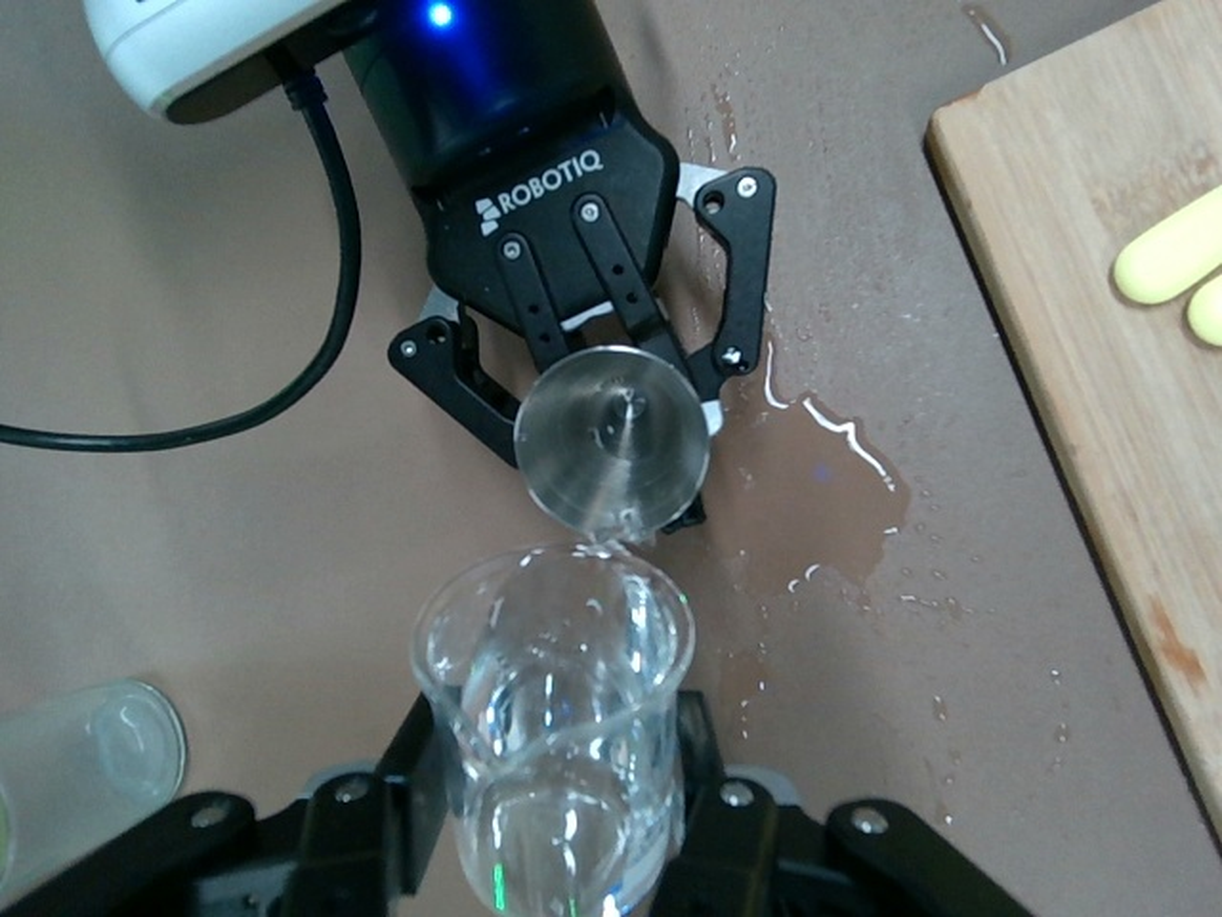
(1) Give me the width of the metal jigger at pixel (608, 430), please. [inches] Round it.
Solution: The metal jigger at pixel (608, 430) is approximately 2 inches in width.
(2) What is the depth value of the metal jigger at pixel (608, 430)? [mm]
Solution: Along the camera's viewing axis, the metal jigger at pixel (608, 430) is 179 millimetres out.
